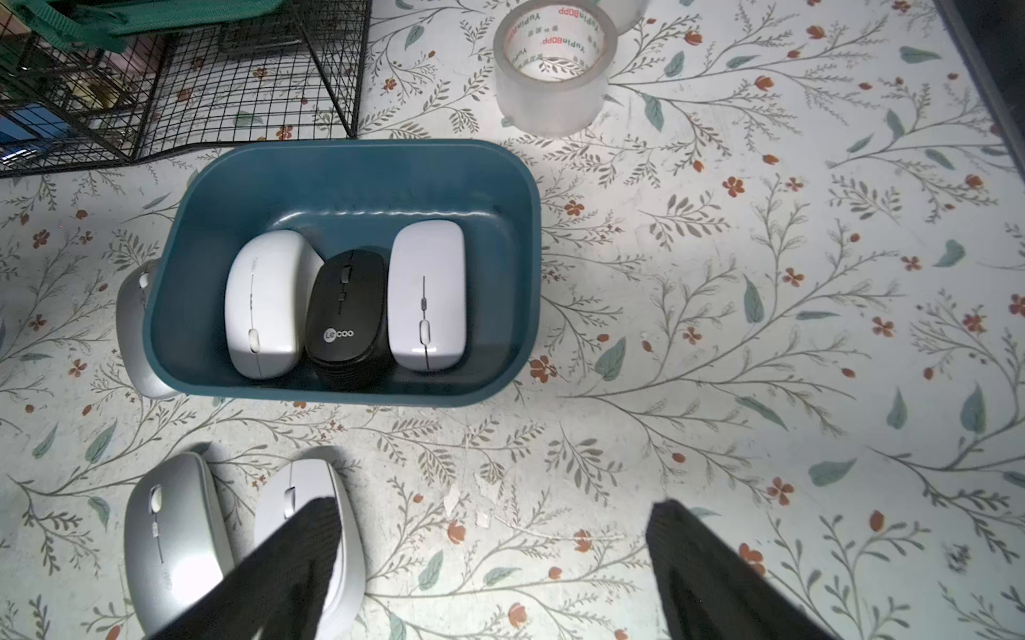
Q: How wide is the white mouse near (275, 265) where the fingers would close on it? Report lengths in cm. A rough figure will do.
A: Probably around 6 centimeters.
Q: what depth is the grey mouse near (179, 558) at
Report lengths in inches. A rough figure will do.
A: 9 inches, roughly.
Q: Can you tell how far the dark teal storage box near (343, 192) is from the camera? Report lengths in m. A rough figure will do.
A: 0.29 meters from the camera.
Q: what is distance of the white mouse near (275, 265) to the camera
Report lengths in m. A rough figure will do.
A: It's about 0.26 meters away.
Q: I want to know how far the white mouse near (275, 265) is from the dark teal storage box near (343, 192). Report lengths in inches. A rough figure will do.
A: Somewhere around 3 inches.
